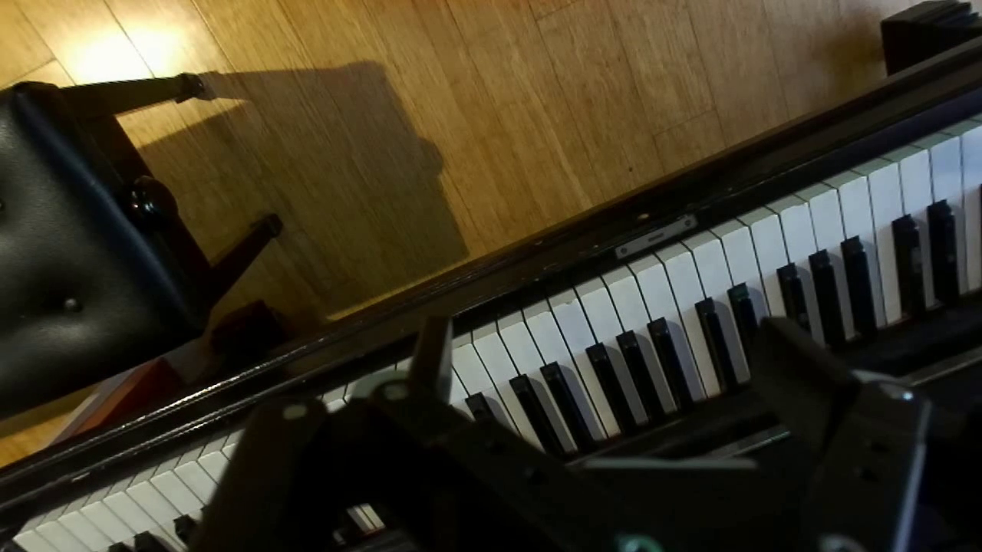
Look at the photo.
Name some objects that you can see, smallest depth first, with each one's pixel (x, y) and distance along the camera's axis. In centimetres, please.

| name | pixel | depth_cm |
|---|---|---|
| black object | [945, 91] | 44.0 |
| black object | [906, 231] | 44.4 |
| black object | [942, 226] | 44.6 |
| black object | [855, 260] | 45.1 |
| black object | [822, 269] | 45.2 |
| black object | [792, 287] | 45.7 |
| black piano | [627, 325] | 46.0 |
| black object | [710, 320] | 46.4 |
| black object | [597, 354] | 46.9 |
| black object | [666, 351] | 47.3 |
| black object | [521, 385] | 47.6 |
| black object | [639, 372] | 47.9 |
| black object | [558, 386] | 48.0 |
| black object | [184, 526] | 50.9 |
| black leather piano bench | [102, 276] | 70.1 |
| black object | [920, 32] | 102.2 |

